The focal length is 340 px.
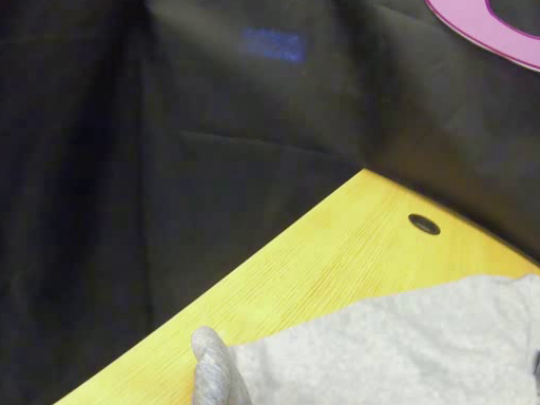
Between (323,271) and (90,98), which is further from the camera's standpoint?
(90,98)

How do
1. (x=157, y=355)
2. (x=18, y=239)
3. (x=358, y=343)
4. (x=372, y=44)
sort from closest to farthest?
(x=157, y=355) < (x=358, y=343) < (x=18, y=239) < (x=372, y=44)

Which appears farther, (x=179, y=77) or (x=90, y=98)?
(x=179, y=77)

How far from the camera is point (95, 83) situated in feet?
1.33

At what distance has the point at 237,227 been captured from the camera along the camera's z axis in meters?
0.64

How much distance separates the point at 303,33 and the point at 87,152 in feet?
1.27

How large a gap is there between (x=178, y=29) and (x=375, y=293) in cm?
50.2

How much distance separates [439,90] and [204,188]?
0.45 m

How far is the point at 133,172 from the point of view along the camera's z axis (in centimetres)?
57.3

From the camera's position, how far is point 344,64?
1.596ft

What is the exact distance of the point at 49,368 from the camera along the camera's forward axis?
465mm

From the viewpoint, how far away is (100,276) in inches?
22.40

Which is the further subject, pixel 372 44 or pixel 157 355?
pixel 372 44

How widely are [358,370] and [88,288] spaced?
52.9 cm

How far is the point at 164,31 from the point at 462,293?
0.57 meters

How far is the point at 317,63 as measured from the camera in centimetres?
49.1

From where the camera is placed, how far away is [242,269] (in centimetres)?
28.4

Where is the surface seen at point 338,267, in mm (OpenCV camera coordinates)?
(67, 68, 316)

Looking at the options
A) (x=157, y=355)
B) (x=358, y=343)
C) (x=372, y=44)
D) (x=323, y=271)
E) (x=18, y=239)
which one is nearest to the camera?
(x=157, y=355)

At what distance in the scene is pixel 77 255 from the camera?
497mm

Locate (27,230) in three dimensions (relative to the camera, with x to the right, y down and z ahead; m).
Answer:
(-0.325, 0.026, 0.373)

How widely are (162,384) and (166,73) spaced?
0.51 meters

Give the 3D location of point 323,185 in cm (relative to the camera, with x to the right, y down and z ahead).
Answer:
(9.3, -3.7, 58.7)
